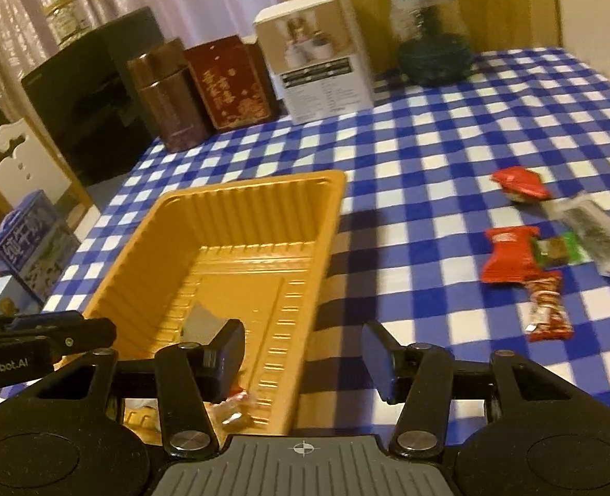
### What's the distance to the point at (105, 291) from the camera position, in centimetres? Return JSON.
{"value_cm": 31.8}

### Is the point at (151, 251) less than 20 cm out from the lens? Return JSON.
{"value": false}

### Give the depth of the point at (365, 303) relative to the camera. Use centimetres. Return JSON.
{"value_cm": 30.8}

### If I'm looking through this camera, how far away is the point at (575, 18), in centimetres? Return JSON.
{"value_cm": 46.7}

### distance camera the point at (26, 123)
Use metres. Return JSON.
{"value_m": 1.219}

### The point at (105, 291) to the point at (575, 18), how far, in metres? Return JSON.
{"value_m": 0.810}

